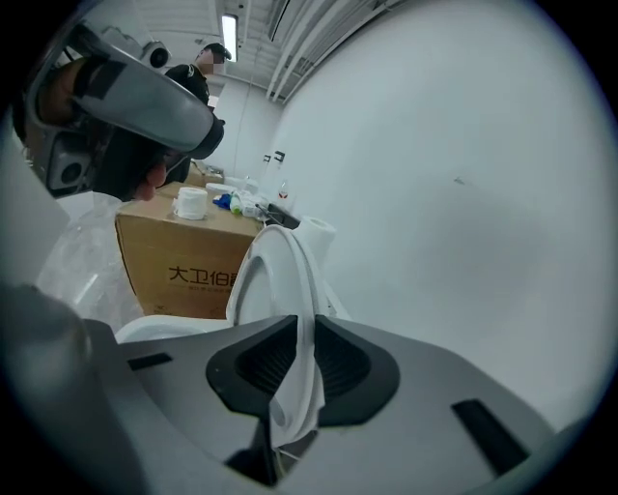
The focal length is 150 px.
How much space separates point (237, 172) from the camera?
2873 mm

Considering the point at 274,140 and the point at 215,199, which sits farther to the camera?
the point at 274,140

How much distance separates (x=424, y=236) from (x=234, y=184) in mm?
2963

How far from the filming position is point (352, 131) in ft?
1.791

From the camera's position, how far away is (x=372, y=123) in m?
0.449

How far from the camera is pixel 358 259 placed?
1.473ft

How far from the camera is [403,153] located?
0.342 metres

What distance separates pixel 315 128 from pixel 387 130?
0.735 m

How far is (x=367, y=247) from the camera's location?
427 mm

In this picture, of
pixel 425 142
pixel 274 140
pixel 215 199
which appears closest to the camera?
pixel 425 142

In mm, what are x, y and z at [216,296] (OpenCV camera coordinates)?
(-425, 229, 588)

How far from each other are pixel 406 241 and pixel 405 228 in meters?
0.032

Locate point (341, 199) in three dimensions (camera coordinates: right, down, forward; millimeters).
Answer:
(129, -189, 565)

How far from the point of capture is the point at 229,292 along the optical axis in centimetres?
60.5

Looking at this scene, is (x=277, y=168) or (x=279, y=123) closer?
(x=277, y=168)

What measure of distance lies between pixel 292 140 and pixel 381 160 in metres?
1.327

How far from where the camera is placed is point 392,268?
13.66 inches

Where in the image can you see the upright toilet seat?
(271, 262)
